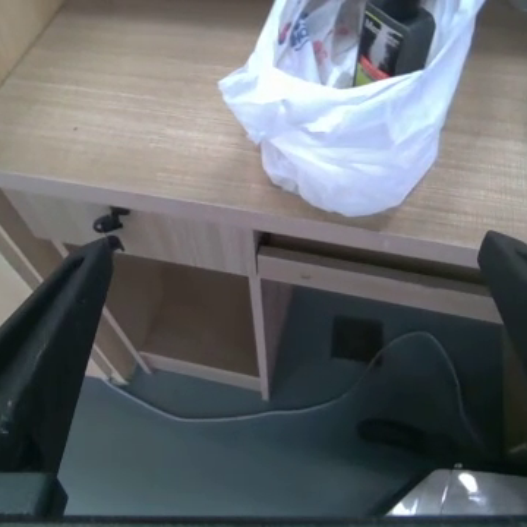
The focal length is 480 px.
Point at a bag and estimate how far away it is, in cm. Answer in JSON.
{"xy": [357, 95], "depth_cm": 32.5}
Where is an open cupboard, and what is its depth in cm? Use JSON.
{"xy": [191, 322], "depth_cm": 99.9}
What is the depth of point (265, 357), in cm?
80.5
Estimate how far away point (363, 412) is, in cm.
100.0
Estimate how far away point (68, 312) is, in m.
0.10
